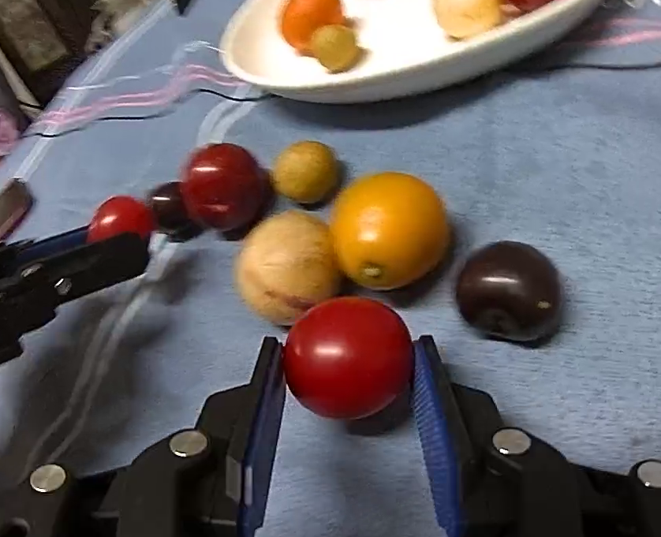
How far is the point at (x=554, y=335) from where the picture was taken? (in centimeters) 12.7
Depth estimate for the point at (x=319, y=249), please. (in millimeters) 152
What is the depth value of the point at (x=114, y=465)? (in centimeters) 16.7
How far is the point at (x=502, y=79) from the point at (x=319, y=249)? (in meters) 0.114
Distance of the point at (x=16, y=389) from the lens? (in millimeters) 226
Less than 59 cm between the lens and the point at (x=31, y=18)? no
